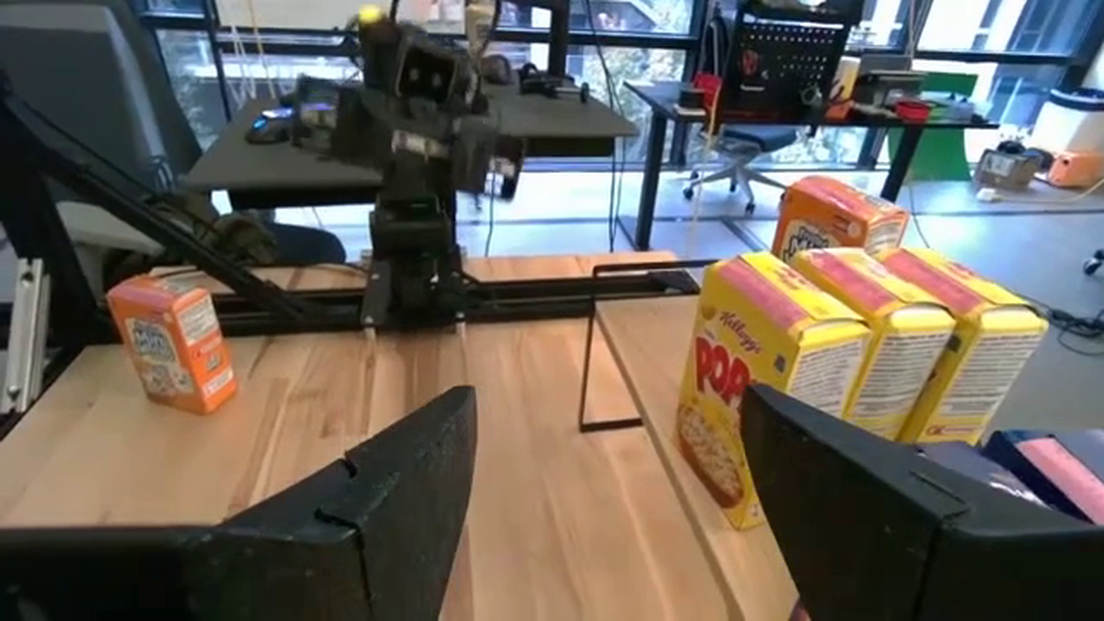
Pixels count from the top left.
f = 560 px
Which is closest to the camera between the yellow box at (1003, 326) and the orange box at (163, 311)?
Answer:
the yellow box
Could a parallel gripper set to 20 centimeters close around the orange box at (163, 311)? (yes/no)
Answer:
yes
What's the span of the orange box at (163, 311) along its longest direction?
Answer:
13.5 centimeters
